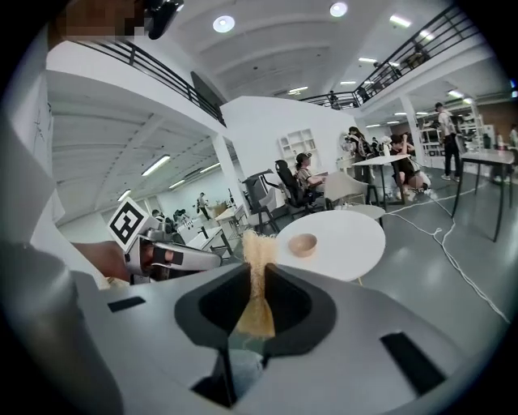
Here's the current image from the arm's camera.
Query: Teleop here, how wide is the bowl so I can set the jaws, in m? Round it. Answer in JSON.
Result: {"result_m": 0.12}
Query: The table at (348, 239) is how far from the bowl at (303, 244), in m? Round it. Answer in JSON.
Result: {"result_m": 0.19}
